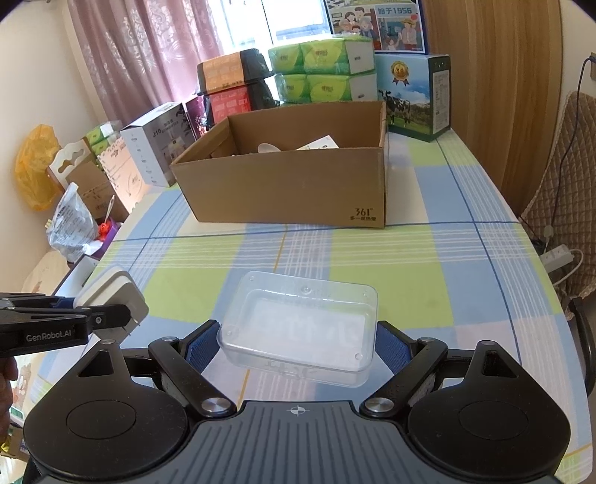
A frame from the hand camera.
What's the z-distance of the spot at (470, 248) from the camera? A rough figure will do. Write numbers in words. Three hundred twenty-eight millimetres
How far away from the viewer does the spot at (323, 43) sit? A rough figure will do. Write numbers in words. Four hundred thirty-seven millimetres
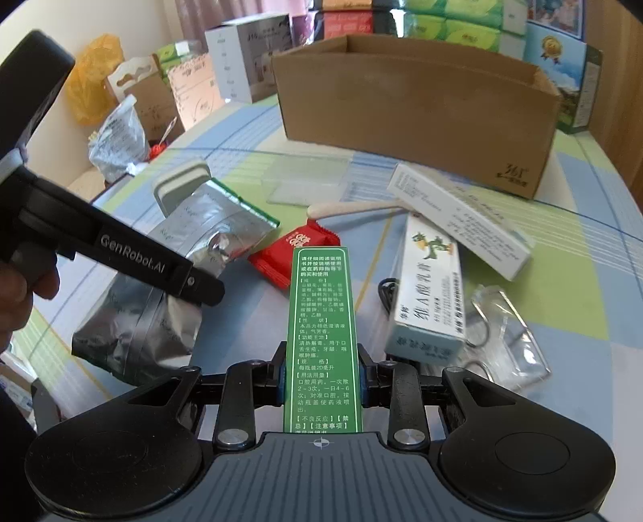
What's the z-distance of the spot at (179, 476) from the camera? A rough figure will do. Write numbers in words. Forty-two millimetres
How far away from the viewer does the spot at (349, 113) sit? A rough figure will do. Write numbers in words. Three hundred twelve millimetres
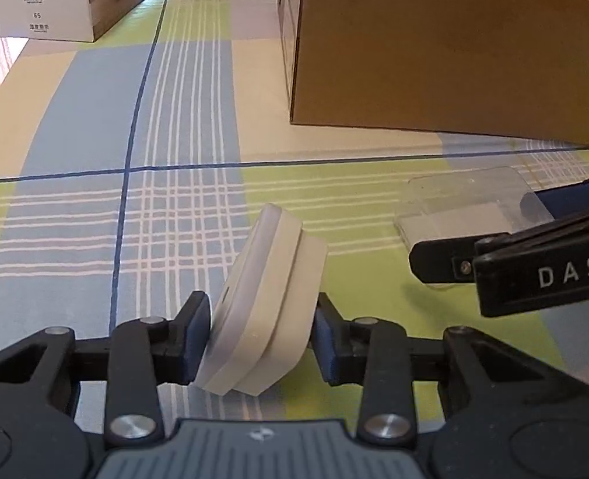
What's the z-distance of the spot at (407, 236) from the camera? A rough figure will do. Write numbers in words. Two hundred thirty-eight millimetres
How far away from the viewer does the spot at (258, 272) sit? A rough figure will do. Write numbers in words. One hundred thirty-two millimetres
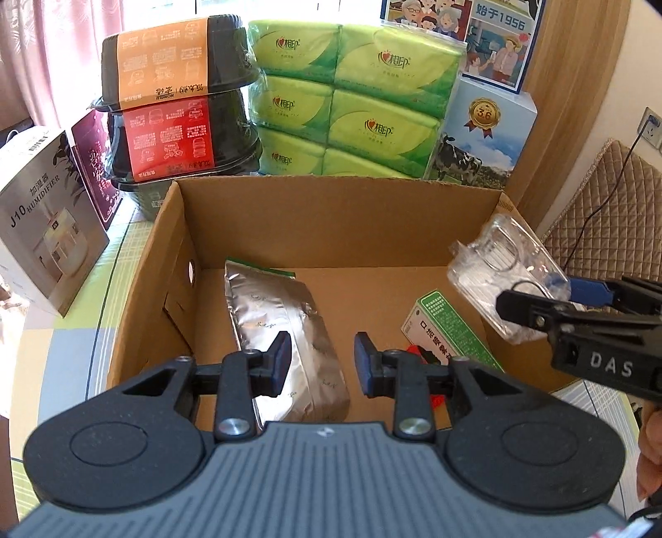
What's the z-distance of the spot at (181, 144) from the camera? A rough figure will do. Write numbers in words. Two hundred ninety-five millimetres
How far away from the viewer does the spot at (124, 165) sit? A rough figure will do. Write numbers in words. Two hundred ninety millimetres
